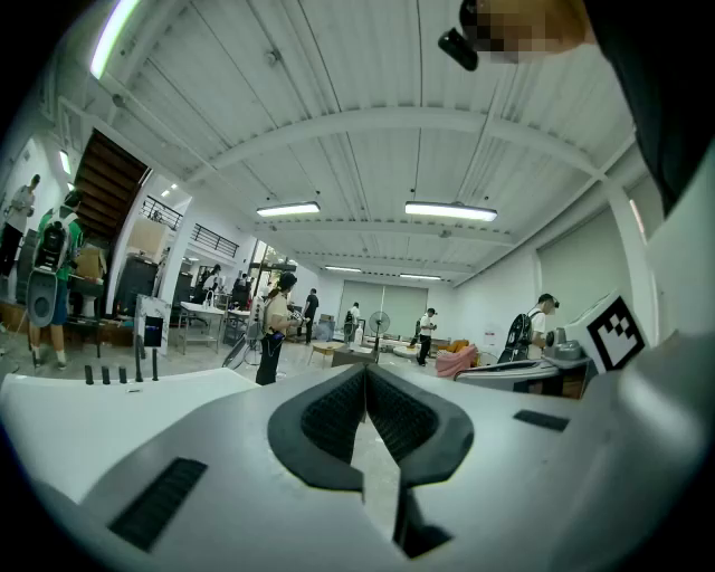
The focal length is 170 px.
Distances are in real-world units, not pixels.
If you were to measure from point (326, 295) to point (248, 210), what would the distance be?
3156mm

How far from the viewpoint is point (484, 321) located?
11.564ft

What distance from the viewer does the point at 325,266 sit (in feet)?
16.553

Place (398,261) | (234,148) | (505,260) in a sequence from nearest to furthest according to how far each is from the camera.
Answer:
(234,148), (505,260), (398,261)

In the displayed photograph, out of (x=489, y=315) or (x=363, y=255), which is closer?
(x=489, y=315)

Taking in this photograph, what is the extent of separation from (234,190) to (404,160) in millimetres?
2916

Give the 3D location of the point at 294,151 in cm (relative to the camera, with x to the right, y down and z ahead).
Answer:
(-80.6, -158.7, 161.3)

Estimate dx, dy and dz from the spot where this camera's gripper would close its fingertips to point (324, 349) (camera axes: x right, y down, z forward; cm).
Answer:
(-74.4, 120.5, 301.0)

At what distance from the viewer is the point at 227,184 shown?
86.71 inches

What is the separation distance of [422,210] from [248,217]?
12.224 feet

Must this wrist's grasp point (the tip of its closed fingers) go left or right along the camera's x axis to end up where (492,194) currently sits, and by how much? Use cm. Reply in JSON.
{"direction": "right", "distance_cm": 169.9}

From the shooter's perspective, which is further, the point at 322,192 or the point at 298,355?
the point at 298,355

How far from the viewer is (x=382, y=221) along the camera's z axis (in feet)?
9.656

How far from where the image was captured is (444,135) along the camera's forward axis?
1198 mm

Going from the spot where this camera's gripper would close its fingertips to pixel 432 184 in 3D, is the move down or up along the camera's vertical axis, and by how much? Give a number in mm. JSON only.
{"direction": "up", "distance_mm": 1335}

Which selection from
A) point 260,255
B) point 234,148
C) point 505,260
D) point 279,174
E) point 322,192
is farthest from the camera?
point 260,255

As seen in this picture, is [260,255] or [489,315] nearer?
[489,315]

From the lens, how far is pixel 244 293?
4.444m

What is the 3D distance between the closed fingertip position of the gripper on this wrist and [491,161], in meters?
2.272

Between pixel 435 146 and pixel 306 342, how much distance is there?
220.54 inches

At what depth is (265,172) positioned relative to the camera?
1976 millimetres

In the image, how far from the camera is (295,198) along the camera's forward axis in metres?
2.573

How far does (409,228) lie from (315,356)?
357.5cm

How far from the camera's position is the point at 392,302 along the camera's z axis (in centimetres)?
484.1

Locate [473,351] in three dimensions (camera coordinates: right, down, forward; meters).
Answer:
(2.069, 1.249, 2.701)

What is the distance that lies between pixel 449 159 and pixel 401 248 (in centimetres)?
258.3

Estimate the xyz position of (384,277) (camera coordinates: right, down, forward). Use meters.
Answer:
(0.666, -0.210, 4.934)
